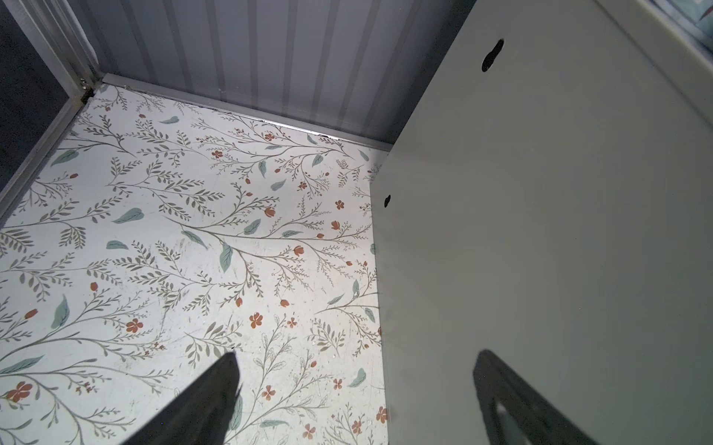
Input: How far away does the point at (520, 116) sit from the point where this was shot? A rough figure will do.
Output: 7 inches
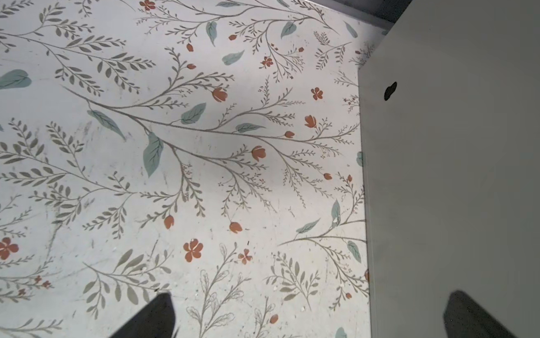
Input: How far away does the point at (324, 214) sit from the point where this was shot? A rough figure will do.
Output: 12 inches
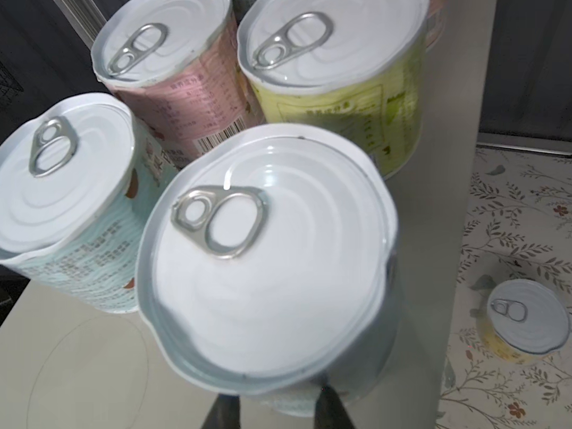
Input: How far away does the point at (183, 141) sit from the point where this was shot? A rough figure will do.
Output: 7 inches
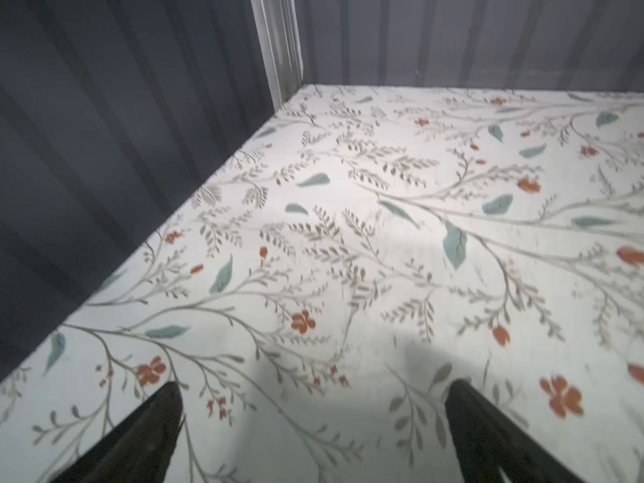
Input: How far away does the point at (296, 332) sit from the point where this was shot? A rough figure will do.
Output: 6 inches
